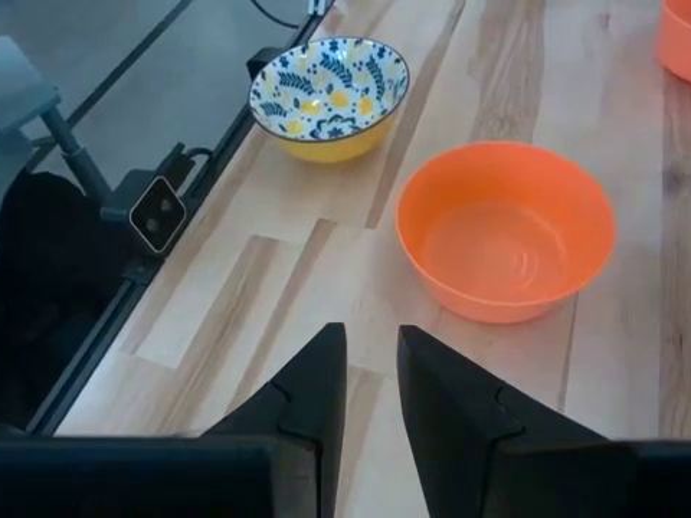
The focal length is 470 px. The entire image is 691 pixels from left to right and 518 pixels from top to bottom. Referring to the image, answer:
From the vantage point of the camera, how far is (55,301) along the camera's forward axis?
0.665 m

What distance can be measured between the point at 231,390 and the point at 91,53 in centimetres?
257.6

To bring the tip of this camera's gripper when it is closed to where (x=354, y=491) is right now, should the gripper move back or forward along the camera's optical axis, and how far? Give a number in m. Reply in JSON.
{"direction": "forward", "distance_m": 0.127}

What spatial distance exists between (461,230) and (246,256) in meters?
0.150

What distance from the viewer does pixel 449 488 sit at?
7.4 centimetres

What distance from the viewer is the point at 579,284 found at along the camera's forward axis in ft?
0.798

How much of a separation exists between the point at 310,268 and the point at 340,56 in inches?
7.27

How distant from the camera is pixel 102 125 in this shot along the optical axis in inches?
74.66

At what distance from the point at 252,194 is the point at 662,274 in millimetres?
283

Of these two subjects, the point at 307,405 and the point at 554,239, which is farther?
the point at 554,239

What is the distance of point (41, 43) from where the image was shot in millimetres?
2395

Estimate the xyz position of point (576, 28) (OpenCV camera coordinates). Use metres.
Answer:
(0.213, -0.214, 0.436)

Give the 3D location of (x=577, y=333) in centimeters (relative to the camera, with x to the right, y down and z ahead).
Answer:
(13.3, 4.3, 27.1)

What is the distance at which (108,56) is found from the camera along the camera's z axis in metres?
2.221

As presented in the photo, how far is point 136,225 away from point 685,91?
42.4cm

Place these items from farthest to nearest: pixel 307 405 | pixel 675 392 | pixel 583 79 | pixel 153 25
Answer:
1. pixel 153 25
2. pixel 583 79
3. pixel 675 392
4. pixel 307 405

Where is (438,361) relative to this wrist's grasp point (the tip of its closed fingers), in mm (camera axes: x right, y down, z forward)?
(10, -1, -26)

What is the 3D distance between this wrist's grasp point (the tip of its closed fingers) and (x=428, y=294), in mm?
192

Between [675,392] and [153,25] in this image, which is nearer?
[675,392]

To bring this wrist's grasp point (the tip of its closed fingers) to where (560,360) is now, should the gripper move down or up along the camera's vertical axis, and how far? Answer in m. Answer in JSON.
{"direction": "down", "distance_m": 0.038}

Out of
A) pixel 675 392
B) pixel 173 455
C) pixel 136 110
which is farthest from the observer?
pixel 136 110

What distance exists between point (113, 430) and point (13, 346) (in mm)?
491

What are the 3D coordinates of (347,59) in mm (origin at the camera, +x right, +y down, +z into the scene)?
(1, -163, 381)

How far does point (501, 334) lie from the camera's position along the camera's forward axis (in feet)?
0.905

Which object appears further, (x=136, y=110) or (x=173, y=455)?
(x=136, y=110)

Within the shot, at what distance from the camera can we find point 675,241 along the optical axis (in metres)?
0.297

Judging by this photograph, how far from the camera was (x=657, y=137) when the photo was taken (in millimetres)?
347
